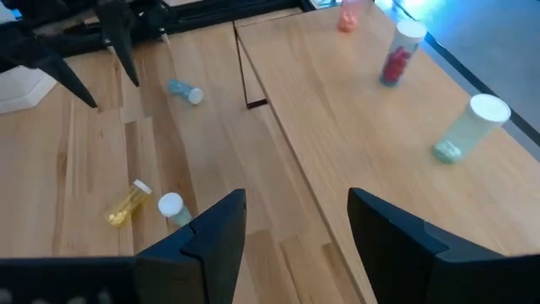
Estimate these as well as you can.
**Are both of these false from the camera's view: 'the yellow bottle at (139, 192) is left of the gripper' and 'the gripper is right of the yellow bottle at (139, 192)'?**
no

**If one arm comes in from the left edge of the photo and another from the right, which arm is farther from the yellow bottle at (139, 192), right or left?**
right

